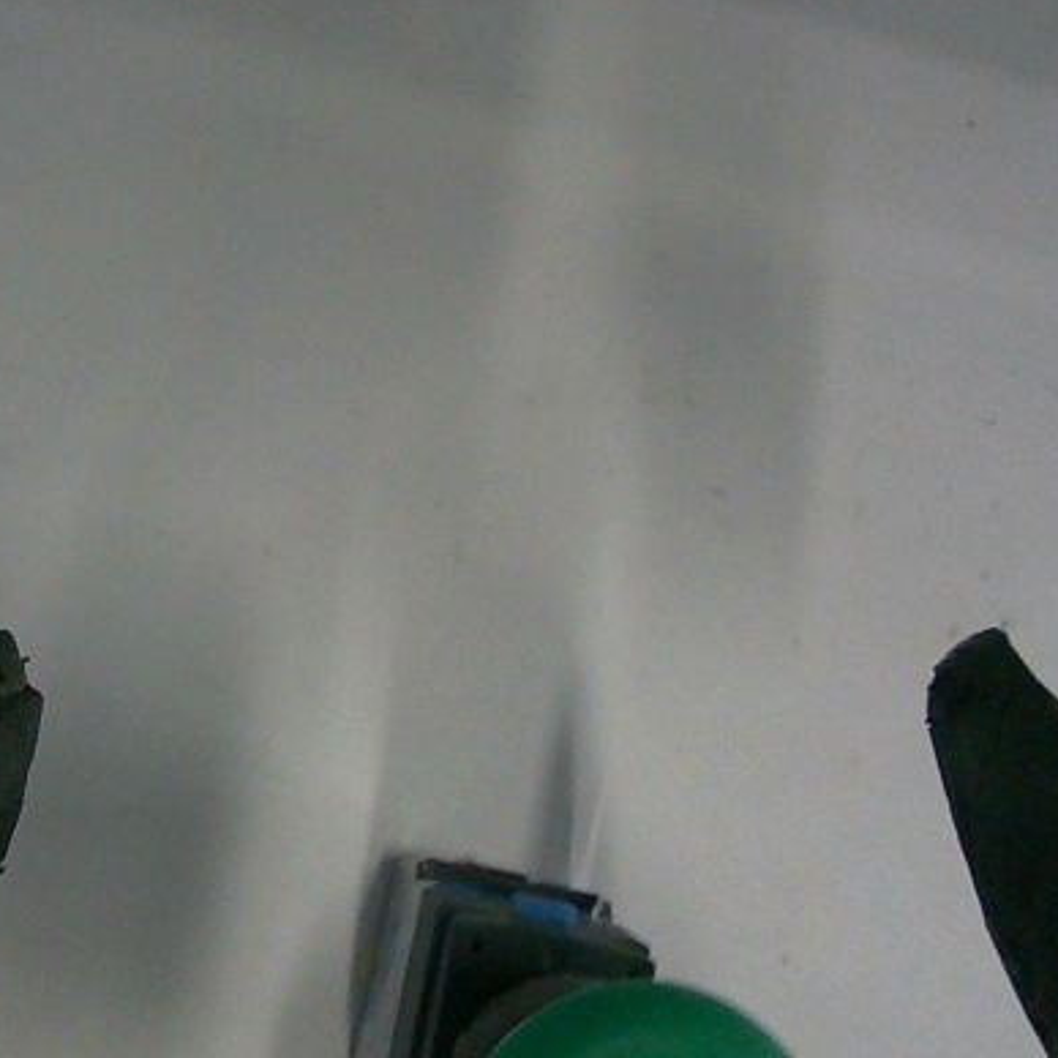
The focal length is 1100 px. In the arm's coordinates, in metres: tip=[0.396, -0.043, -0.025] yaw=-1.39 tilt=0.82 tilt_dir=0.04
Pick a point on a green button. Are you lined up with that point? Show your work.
Green button: pixel (636, 1018)
Where the gripper would land if lowered straight down: (373, 698)
Offset right in the picture ~ 0.016 m
Offset up in the picture ~ -0.030 m
Picture right, in the arm's axes = (cos(yaw), sin(yaw)) = (cos(-1.39), sin(-1.39)) = (0.180, -0.984)
Picture up, in the arm's axes = (-sin(yaw), cos(yaw)) = (0.984, 0.180)
Move = offset right * picture right + offset up * picture up = 0.016 * (0.180, -0.984) + (-0.030) * (0.984, 0.180) = (-0.027, -0.021) m
Goal = tip + move = (0.396, -0.043) + (-0.027, -0.021) = (0.369, -0.064) m
Distance to move = sqrt((-0.027)**2 + (-0.021)**2) = 0.034 m
Lined up (within 0.02 m)? 0.034 >= 0.02, so no
